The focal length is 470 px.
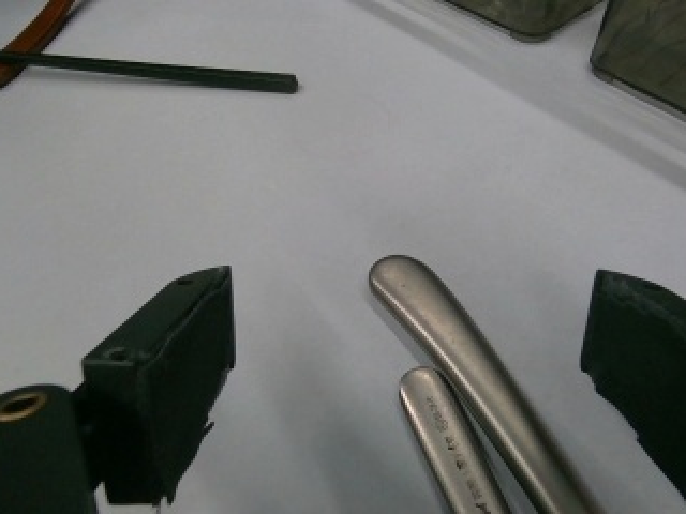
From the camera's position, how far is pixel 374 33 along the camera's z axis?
22.1 cm

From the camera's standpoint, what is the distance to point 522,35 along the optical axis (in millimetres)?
202

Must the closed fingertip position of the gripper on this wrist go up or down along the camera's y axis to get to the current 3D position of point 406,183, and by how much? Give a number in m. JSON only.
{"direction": "up", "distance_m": 0.032}

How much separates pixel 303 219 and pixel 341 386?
0.198 ft

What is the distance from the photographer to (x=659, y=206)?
5.62 inches

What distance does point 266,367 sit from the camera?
0.426ft

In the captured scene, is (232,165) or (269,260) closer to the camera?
(269,260)

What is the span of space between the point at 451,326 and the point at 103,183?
143 millimetres

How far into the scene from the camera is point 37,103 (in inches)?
8.78

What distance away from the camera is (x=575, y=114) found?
172 millimetres

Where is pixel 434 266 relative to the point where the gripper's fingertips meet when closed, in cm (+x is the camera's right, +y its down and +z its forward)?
(1.4, -0.4, 2.9)

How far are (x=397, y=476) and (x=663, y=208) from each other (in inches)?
4.55

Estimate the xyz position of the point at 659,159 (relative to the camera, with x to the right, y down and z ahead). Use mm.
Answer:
(108, -33, 154)

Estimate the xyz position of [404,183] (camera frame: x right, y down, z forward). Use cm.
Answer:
(2.2, -2.6, 16.3)

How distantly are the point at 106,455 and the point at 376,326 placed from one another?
8.2 cm

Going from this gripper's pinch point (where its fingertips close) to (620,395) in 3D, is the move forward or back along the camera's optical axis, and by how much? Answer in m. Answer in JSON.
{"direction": "back", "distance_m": 0.030}

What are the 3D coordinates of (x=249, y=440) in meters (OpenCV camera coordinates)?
(-0.023, 0.046, 0.119)

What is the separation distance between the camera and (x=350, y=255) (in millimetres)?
148

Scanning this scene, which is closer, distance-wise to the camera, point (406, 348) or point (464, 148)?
point (406, 348)

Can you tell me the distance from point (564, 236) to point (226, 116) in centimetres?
14.1

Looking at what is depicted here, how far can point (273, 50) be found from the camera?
0.735 ft

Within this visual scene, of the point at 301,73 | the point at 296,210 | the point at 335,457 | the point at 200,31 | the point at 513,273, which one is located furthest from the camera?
the point at 200,31

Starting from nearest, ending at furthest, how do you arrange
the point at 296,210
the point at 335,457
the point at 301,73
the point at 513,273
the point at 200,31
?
the point at 335,457, the point at 513,273, the point at 296,210, the point at 301,73, the point at 200,31

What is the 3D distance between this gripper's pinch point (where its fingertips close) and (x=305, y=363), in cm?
3.7

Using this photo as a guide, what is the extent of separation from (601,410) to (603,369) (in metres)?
0.031

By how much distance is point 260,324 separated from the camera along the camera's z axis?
0.138 metres

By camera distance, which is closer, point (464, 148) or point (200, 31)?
point (464, 148)
